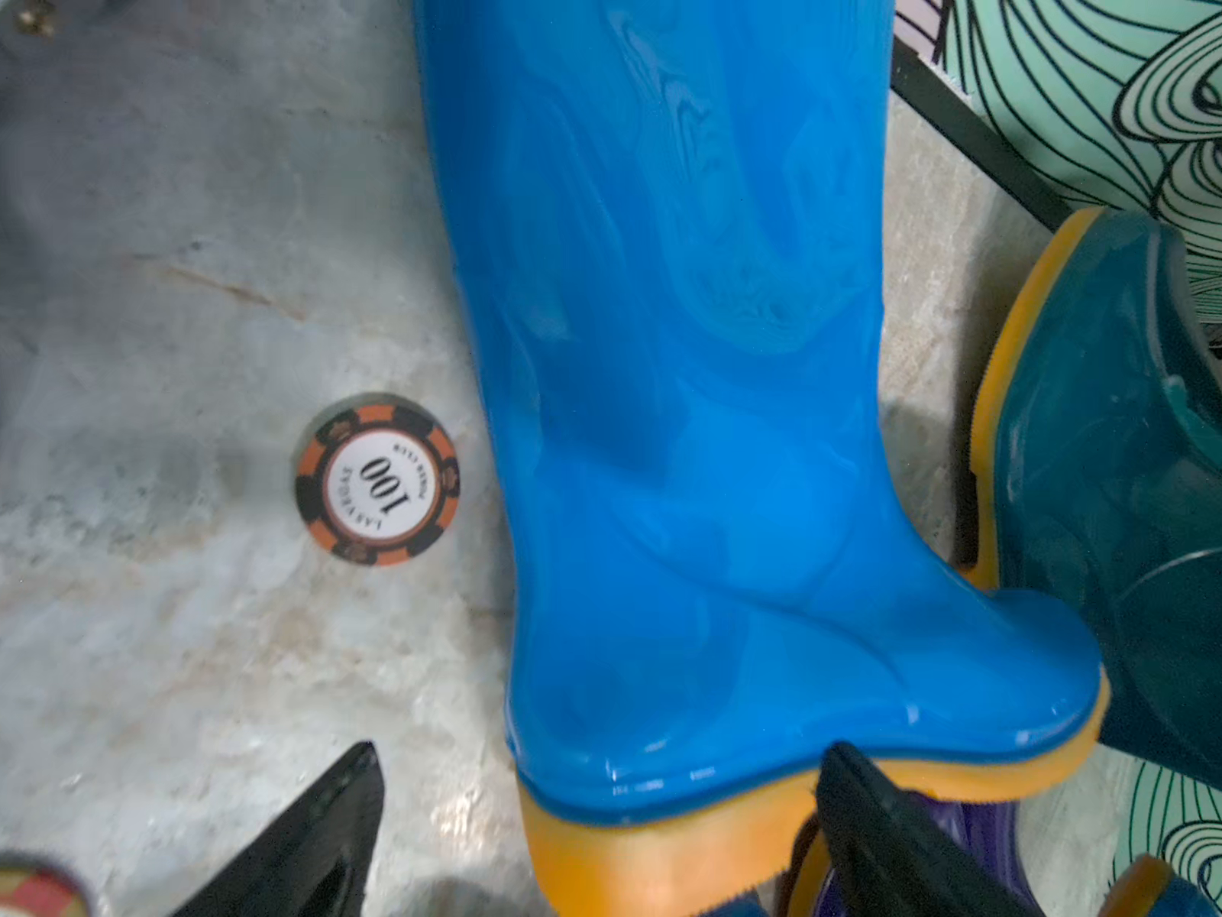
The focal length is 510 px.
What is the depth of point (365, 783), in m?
0.087
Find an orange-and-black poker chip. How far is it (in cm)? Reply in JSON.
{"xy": [378, 485], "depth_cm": 13.6}
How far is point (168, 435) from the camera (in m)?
0.114
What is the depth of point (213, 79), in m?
0.110
